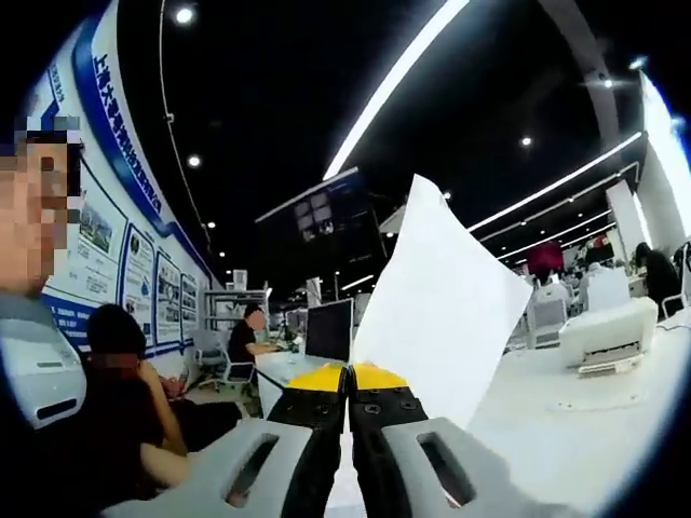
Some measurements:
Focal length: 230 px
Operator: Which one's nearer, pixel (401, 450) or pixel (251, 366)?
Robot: pixel (401, 450)
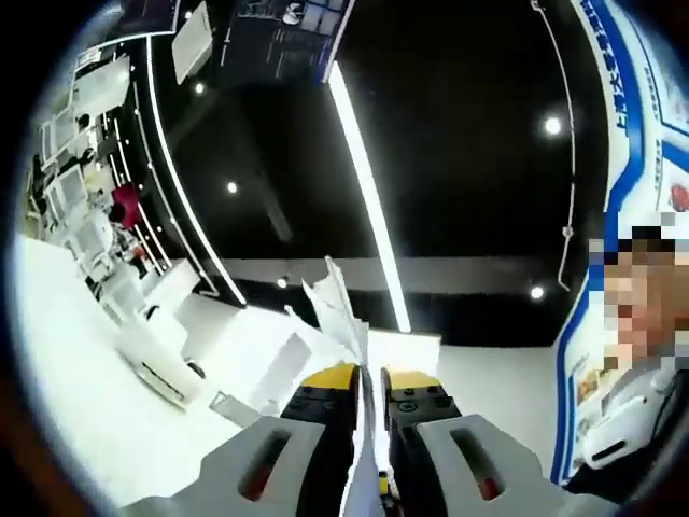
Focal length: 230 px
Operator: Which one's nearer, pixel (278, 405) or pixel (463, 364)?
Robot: pixel (278, 405)
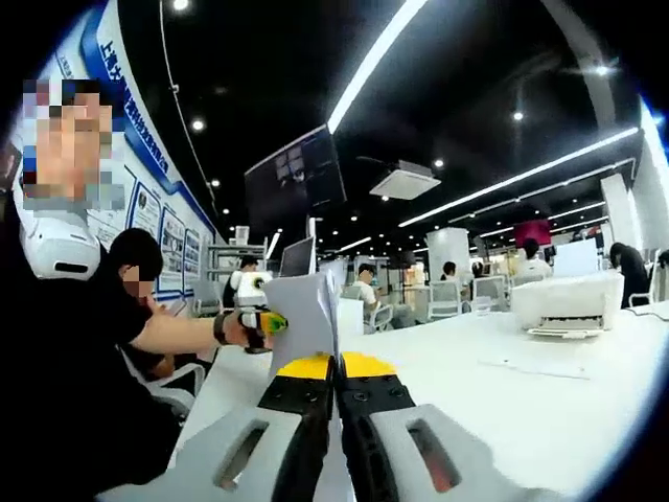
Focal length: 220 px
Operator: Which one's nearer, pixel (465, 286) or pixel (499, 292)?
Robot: pixel (499, 292)
